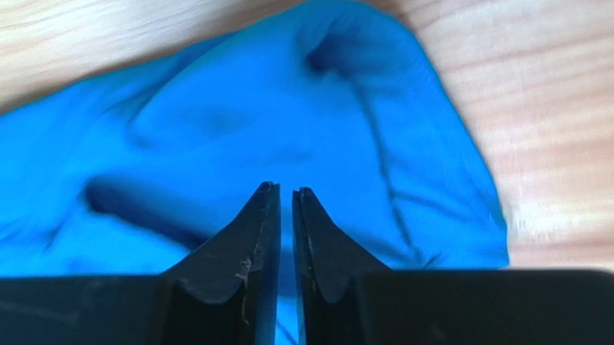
The photo places point (424, 159) at a depth of 17.2 cm.
The photo places point (194, 204) at a depth of 20.0 cm.
The photo places point (161, 64) at a depth of 16.4 cm.
The photo places point (168, 176) at a depth of 19.1 cm.
The photo places point (567, 130) at a depth of 16.4 cm.
The photo places point (229, 181) at a depth of 18.9 cm.
Along the camera's viewing axis, point (561, 243) is 20.4 cm out.
